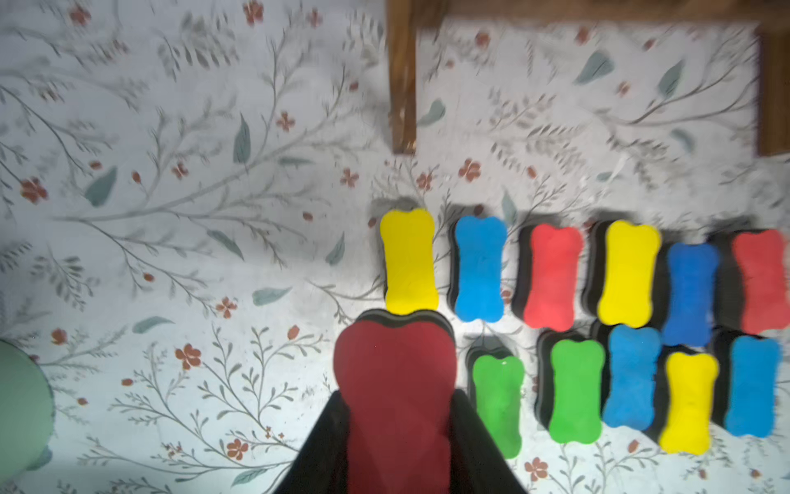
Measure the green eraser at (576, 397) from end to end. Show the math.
Physical size ≈ 6.9 cm
Endpoints: (575, 441), (578, 341)
Apparent size = √((578 - 575)² + (441 - 341)²) = 100 px
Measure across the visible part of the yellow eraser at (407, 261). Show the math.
Physical size ≈ 3.3 cm
Endpoints: (386, 263), (433, 260)
Apparent size = √((433 - 386)² + (263 - 260)²) = 47 px
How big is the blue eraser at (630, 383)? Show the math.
Physical size ≈ 6.7 cm
Endpoints: (626, 425), (636, 329)
Apparent size = √((636 - 626)² + (425 - 329)²) = 97 px
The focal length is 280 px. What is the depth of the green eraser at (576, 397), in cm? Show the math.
Depth = focal length × physical size / apparent size = 280 × 6.9 / 100 = 19.3 cm
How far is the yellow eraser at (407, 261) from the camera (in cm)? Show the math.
Depth = focal length × physical size / apparent size = 280 × 3.3 / 47 = 19.7 cm
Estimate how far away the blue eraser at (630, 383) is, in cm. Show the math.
Depth = focal length × physical size / apparent size = 280 × 6.7 / 97 = 19.3 cm
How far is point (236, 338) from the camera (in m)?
0.214
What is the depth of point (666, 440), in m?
0.202
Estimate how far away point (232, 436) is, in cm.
21.6
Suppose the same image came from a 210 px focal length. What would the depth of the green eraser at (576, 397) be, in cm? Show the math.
Depth = focal length × physical size / apparent size = 210 × 6.9 / 100 = 14.5 cm
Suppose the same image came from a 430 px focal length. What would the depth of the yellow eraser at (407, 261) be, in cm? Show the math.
Depth = focal length × physical size / apparent size = 430 × 3.3 / 47 = 30.2 cm
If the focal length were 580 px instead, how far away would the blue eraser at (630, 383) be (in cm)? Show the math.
Depth = focal length × physical size / apparent size = 580 × 6.7 / 97 = 40.1 cm
